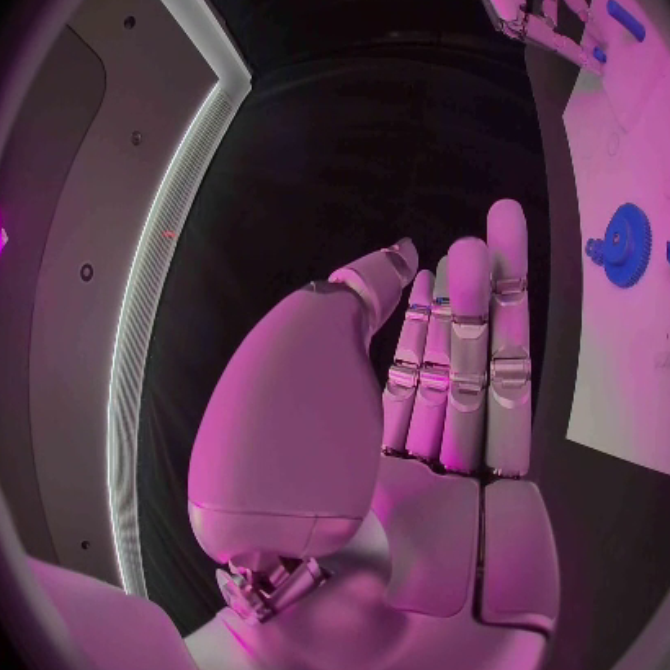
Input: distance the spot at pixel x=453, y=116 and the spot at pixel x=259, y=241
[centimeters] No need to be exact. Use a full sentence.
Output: From the spot at pixel x=453, y=116 to the spot at pixel x=259, y=241 it is 78 cm.
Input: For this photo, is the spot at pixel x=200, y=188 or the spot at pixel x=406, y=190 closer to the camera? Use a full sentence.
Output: Of the spot at pixel x=200, y=188 and the spot at pixel x=406, y=190, the lower depth value goes to the spot at pixel x=406, y=190.
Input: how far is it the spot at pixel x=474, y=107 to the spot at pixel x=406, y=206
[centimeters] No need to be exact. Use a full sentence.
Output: Between the spot at pixel x=474, y=107 and the spot at pixel x=406, y=206, the distance is 43 cm.
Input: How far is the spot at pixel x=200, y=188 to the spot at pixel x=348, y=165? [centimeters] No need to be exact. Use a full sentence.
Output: The distance separating the spot at pixel x=200, y=188 and the spot at pixel x=348, y=165 is roughly 105 cm.
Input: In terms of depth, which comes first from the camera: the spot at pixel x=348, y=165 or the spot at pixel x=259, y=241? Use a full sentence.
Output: Of the spot at pixel x=348, y=165 and the spot at pixel x=259, y=241, nearest the camera position is the spot at pixel x=348, y=165.
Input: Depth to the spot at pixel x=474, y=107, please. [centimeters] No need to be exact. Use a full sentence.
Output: The spot at pixel x=474, y=107 is at a depth of 48 cm.
